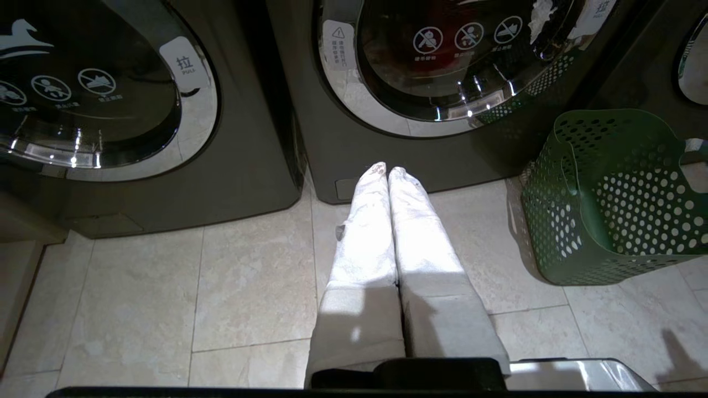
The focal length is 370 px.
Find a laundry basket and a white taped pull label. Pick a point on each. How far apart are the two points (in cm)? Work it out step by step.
Laundry basket: at (615, 210), depth: about 97.5 cm
White taped pull label: at (338, 31), depth: about 60.6 cm
Offset in the image plane: about 80.6 cm
Depth offset = 97.5 - 60.6 = 36.9 cm
Total distance = sqrt(offset in the image plane^2 + depth offset^2) = sqrt(80.6^2 + 36.9^2) = 88.6 cm
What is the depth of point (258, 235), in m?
1.093
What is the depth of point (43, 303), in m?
1.032
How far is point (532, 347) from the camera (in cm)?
88.8
